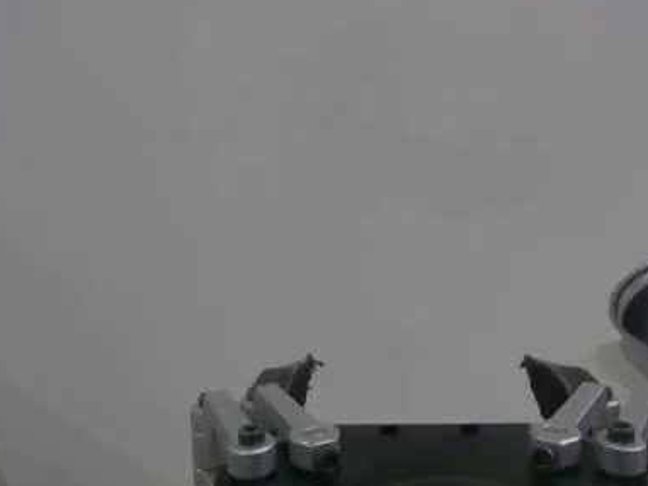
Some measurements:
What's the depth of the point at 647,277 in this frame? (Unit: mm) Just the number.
360
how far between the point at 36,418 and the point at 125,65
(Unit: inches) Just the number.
16.1
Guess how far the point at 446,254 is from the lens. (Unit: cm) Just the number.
58.1
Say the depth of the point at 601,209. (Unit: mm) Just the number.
549
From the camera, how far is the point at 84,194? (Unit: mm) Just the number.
615
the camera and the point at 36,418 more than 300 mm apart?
Yes
